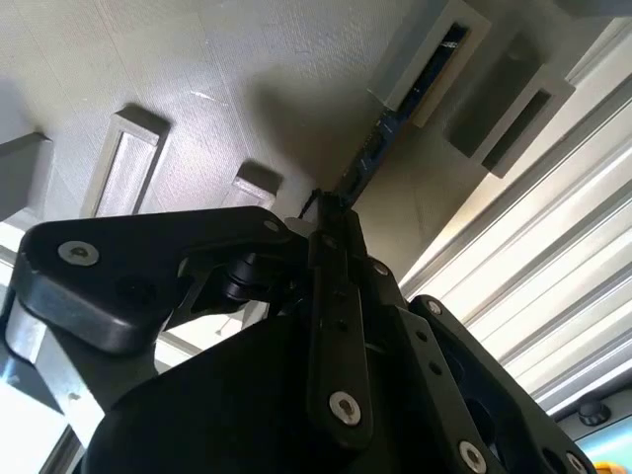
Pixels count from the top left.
more remote of point (174, 86) and point (433, 355): Point (174, 86).
point (403, 255) depth from viewpoint: 0.176 metres.
farther one between point (91, 64) and point (528, 402): Point (91, 64).
point (440, 128) depth (from camera): 0.148 metres.
camera-to-point (27, 118) distance: 0.143 metres.
